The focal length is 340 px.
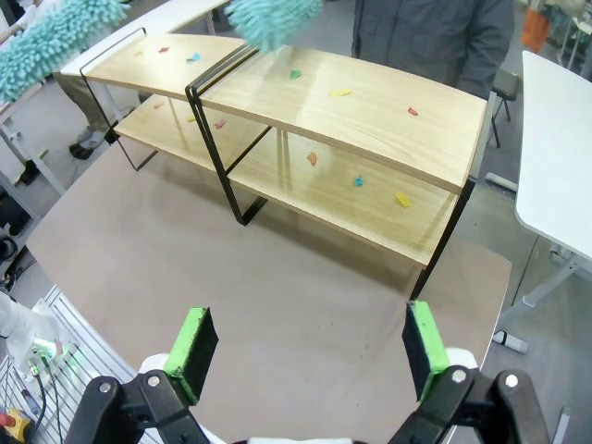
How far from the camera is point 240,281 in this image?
67.1 cm

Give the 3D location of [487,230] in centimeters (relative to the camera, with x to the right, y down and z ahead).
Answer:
(99.1, 1.3, 154.5)

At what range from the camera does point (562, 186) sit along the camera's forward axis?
71.9cm

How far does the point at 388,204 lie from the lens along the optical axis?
1.800 feet

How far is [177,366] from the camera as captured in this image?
101 millimetres

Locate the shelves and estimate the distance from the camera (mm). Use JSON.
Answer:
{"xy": [379, 125], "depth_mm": 398}

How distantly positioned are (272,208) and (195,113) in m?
0.324

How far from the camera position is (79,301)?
672 millimetres

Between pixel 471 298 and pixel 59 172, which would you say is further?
pixel 59 172

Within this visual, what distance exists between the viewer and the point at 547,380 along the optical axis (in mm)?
1073

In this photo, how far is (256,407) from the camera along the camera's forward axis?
1.738 feet

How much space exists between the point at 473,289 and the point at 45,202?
2.838m

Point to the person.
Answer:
[425, 38]

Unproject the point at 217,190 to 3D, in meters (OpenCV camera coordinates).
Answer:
(-0.197, -0.095, 0.815)

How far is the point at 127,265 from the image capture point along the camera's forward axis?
717 millimetres

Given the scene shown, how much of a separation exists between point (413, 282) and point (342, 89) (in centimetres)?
39.6

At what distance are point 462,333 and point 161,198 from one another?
76.9 cm

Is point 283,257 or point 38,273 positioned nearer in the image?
point 283,257

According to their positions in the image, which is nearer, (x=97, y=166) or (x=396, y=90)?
(x=396, y=90)
